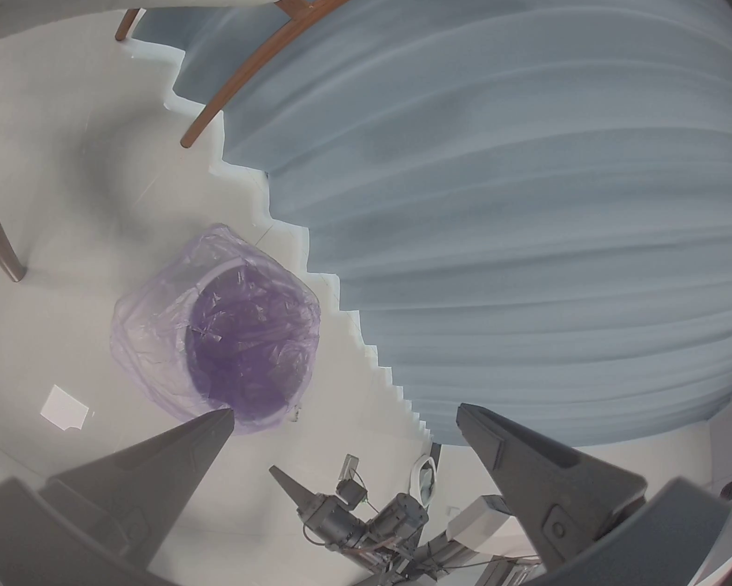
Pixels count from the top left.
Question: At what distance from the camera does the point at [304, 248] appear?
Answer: The depth is 30.1 inches.

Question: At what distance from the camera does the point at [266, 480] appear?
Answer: The depth is 20.7 inches.

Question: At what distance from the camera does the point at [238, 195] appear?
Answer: The depth is 21.3 inches.

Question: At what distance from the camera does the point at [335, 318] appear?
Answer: The depth is 35.4 inches.

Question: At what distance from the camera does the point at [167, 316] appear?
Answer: The depth is 9.5 inches.

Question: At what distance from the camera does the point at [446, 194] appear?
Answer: The depth is 20.0 inches.

